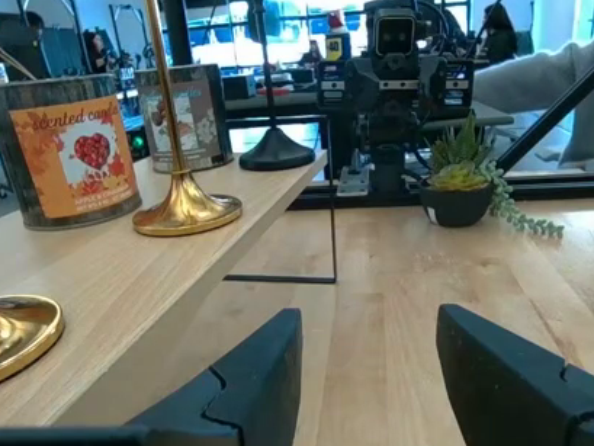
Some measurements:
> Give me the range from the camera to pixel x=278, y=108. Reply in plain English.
Somewhere near 1097 millimeters.
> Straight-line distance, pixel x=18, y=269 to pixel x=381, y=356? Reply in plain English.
I'd say 270 millimeters.
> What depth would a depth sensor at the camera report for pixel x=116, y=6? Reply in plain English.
I'd say 5127 millimeters.
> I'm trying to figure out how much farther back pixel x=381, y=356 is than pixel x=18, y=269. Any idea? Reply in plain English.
The gap is 140 millimeters.
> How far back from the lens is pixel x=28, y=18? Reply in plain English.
Maybe 4859 millimeters.
